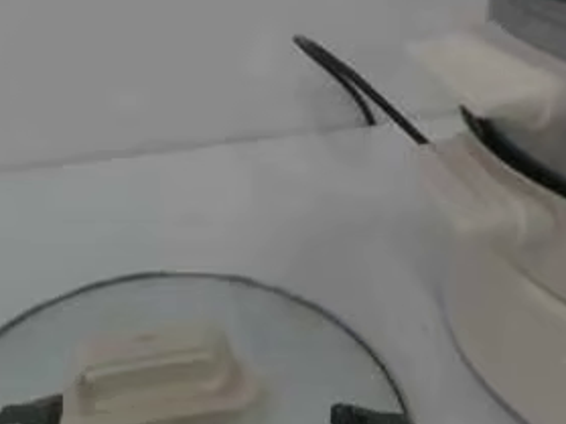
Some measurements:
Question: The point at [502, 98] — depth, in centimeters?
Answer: The point at [502, 98] sits about 29.4 centimeters away.

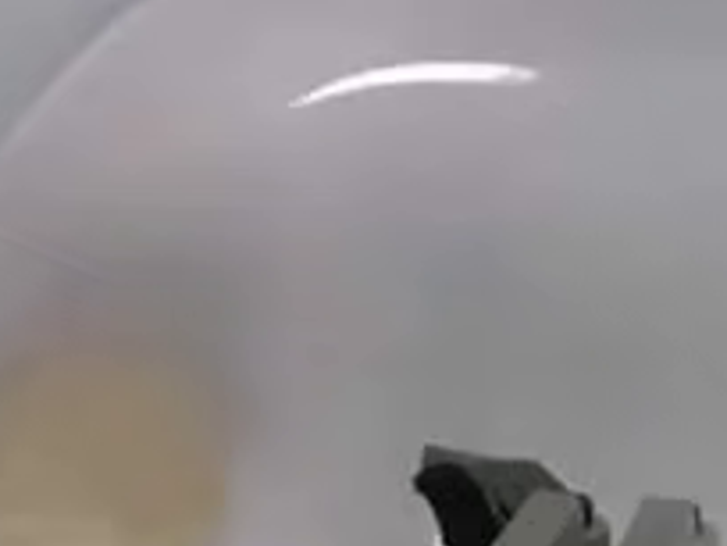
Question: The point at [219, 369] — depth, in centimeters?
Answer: The point at [219, 369] sits about 34.3 centimeters away.

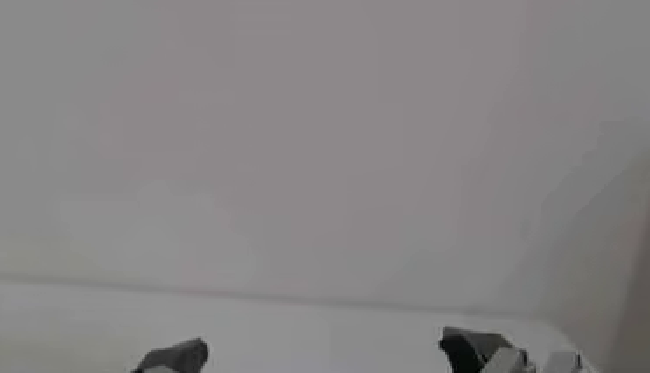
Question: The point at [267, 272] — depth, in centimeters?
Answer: The point at [267, 272] sits about 63.1 centimeters away.

